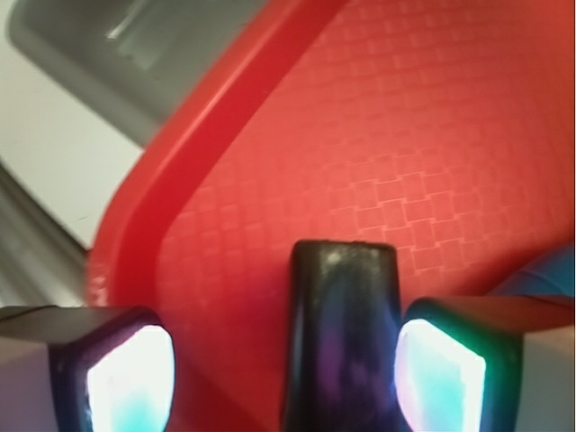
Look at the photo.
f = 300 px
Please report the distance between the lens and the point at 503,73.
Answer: Around 131 mm.
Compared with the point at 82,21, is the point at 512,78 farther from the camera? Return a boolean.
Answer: False
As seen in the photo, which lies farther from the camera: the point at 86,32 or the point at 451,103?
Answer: The point at 86,32.
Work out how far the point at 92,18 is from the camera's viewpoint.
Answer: Around 170 mm.
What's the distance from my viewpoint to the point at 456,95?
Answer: Around 132 mm.
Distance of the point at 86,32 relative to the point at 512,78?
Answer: Around 238 mm.
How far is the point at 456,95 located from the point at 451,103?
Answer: Around 5 mm.
